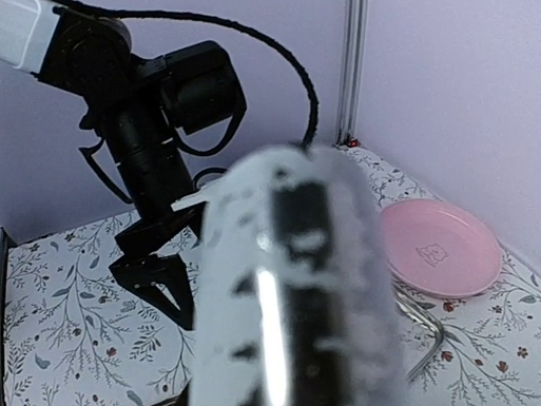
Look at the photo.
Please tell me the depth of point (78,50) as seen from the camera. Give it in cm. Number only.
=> 21.6
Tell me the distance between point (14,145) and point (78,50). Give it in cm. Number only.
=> 37.2
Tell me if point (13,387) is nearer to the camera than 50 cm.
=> yep
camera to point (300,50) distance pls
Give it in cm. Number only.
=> 63.6
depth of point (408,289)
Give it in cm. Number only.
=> 43.1
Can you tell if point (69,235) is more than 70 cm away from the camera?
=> nope
